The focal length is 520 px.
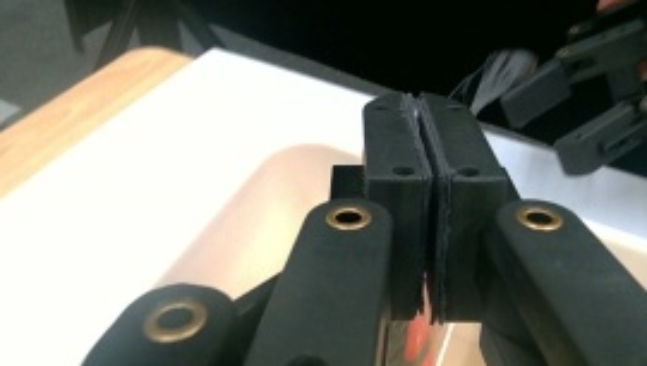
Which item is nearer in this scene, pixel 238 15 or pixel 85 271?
pixel 85 271

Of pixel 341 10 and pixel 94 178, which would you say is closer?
pixel 94 178

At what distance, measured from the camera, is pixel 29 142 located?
38.2 centimetres

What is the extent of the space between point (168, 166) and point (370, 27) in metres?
0.726

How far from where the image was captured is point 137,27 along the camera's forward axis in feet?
4.231

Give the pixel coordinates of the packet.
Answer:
(410, 345)

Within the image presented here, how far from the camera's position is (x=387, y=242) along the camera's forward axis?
7.2 cm

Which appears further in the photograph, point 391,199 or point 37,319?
point 37,319

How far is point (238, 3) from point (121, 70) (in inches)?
30.35

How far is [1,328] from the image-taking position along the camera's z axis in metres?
0.260

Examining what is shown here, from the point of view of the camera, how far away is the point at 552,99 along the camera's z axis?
11.47 inches

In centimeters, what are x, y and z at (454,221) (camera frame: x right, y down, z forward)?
(2.2, 0.6, 8.6)

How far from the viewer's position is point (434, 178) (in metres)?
0.089

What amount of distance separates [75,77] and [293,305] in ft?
5.263

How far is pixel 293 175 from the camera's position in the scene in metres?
0.225

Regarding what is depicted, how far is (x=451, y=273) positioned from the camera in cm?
9.0

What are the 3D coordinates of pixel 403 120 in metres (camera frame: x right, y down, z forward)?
(0.018, -0.014, 0.112)

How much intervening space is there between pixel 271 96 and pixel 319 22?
69.5 centimetres
